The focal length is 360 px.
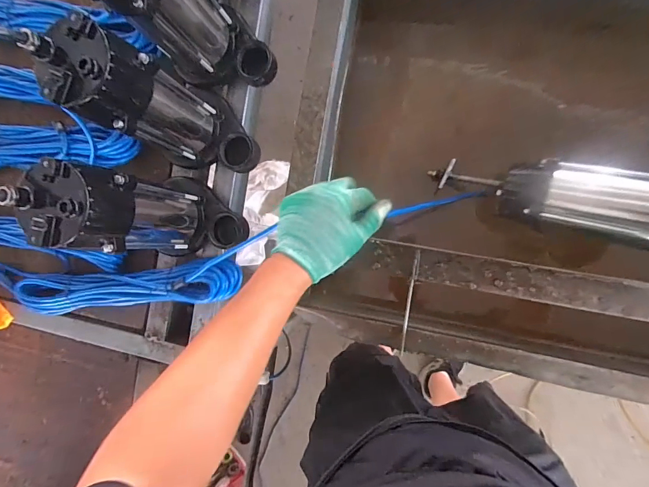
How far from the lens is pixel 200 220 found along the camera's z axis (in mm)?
535

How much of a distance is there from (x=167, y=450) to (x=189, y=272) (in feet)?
0.93

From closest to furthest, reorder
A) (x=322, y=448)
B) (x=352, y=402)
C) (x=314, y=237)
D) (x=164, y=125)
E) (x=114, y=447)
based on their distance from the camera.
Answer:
(x=114, y=447) → (x=314, y=237) → (x=164, y=125) → (x=322, y=448) → (x=352, y=402)

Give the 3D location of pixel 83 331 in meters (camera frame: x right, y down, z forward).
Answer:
(-0.413, 0.151, 0.609)

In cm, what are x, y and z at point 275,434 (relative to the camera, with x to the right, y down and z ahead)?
(-18.7, 73.2, 135.6)

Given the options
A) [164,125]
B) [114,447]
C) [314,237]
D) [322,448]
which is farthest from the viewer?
[322,448]

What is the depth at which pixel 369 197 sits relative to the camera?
1.356 feet

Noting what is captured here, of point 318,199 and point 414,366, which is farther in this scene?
point 414,366

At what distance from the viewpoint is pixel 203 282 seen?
20.19 inches

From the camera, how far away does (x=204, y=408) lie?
311mm

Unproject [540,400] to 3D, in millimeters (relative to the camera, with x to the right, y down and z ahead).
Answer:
(734, 533, 1207)

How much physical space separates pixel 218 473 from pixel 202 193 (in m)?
1.25

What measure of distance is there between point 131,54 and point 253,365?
13.63 inches

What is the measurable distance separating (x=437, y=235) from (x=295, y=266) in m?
0.56

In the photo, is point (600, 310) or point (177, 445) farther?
point (600, 310)

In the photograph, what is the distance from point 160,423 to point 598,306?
529mm

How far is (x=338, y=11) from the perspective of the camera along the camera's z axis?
0.53m

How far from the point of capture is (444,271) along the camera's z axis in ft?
1.66

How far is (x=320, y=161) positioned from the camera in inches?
21.81

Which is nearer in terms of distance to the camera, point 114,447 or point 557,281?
point 114,447

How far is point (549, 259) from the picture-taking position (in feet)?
2.26

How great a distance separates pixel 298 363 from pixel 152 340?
839 mm

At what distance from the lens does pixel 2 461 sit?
2.076ft
